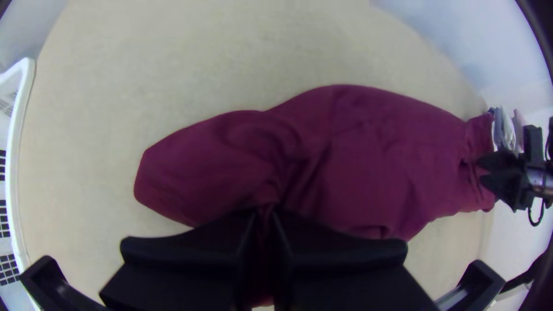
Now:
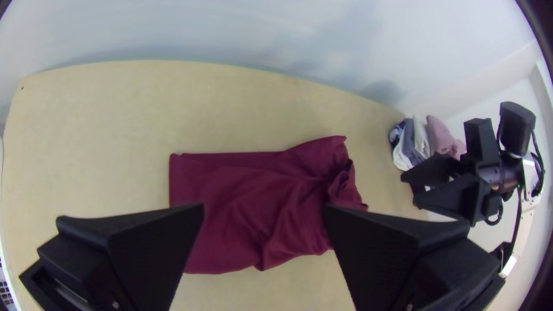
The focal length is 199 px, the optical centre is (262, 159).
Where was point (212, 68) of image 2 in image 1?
[365, 3]
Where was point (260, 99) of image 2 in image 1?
[413, 50]
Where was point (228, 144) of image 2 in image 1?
[404, 88]
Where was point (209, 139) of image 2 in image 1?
[387, 76]
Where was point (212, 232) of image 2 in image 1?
[401, 195]
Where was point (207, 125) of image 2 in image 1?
[382, 59]
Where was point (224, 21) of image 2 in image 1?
out of view
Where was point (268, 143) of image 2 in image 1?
[428, 98]
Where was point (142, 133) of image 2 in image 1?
[311, 44]
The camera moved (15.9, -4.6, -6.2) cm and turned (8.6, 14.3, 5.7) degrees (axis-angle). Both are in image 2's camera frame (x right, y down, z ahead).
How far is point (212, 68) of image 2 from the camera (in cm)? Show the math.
In image 1: (365, 3)
Lens distortion: too large to triangulate
Depth by eye: about 31.5 cm
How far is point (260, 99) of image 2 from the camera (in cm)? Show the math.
In image 1: (413, 50)
Lens distortion: too large to triangulate
Depth by eye: about 34.0 cm
